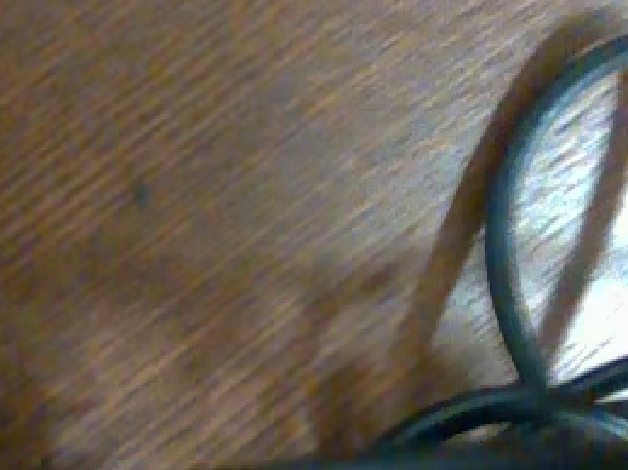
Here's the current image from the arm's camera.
Question: What's the camera's distance to point x=301, y=347? Roughly is fine. Don't use digits.
Answer: Eleven centimetres.

Question: Measure how far point x=103, y=3 and point x=299, y=202 are from each other. Roughly is fine. Don't use digits.
Answer: Three centimetres.

Question: Would point x=515, y=185 be more than 8 centimetres from the camera in this shot? Return a boolean.
Answer: True

Question: Let me know the depth of point x=432, y=1. Roughly is fine. Don't use digits.
Answer: Eleven centimetres.

Question: Point x=103, y=3 and point x=554, y=262: which one is nearer to the camera?
Answer: Point x=103, y=3.

Question: please estimate depth for point x=292, y=352
Roughly is fine. Don't use digits.
Answer: Eleven centimetres.

Question: How far away does point x=299, y=202 sit from the point where this was shot? Roughly is fine. Don't use digits.
Answer: Ten centimetres.

